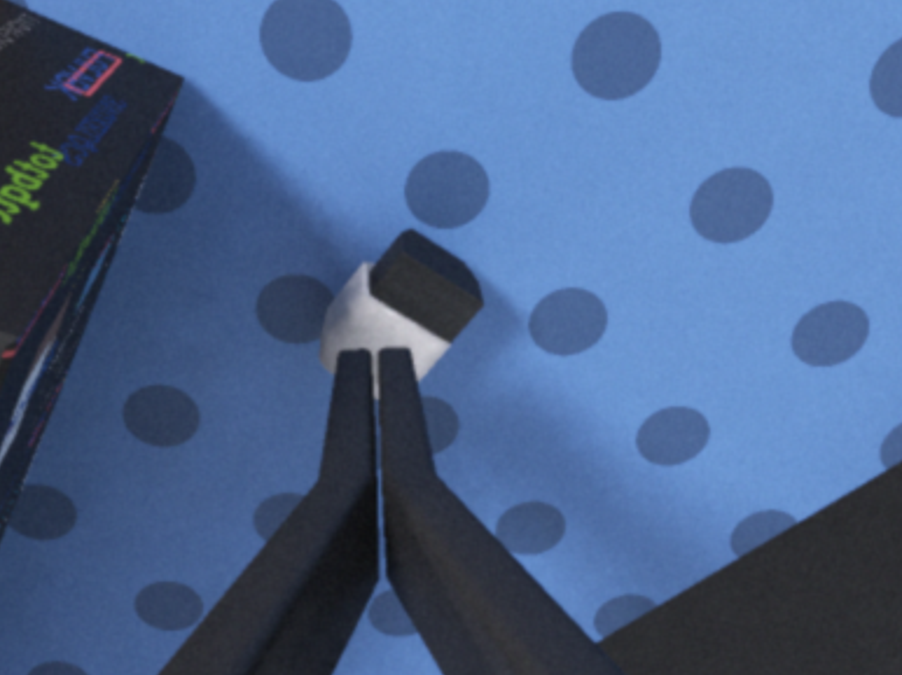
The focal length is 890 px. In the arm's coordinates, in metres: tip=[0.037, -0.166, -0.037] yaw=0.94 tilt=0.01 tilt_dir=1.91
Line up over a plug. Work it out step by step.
Plug: pixel (403, 304)
Where the gripper would land: (374, 331)
Error right in the picture: about 0.006 m
Error up in the picture: about 0.006 m
Picture right, in the arm's axes = (cos(yaw), sin(yaw)) = (cos(0.94), sin(0.94)) = (0.590, 0.808)
Picture up, in the arm's axes = (-sin(yaw), cos(yaw)) = (-0.808, 0.590)
Move = error right * picture right + error up * picture up = 0.006 * (0.590, 0.808) + 0.006 * (-0.808, 0.590) = (-0.001, 0.008) m
Target = tip + move = (0.037, -0.166) + (-0.001, 0.008) = (0.036, -0.158) m
Length of the move = sqrt((-0.001)^2 + 0.008^2) = 0.008 m
Lined up before moving (within 0.02 m)? 0.008 < 0.02, so yes
